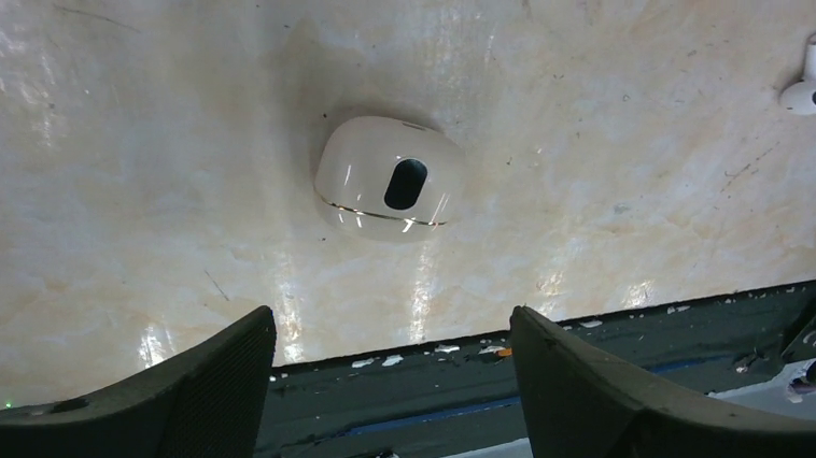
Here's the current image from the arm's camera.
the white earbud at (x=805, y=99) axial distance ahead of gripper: 0.096 meters
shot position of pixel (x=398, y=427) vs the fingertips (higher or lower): lower
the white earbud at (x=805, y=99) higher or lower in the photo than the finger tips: higher
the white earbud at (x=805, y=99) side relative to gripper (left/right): right
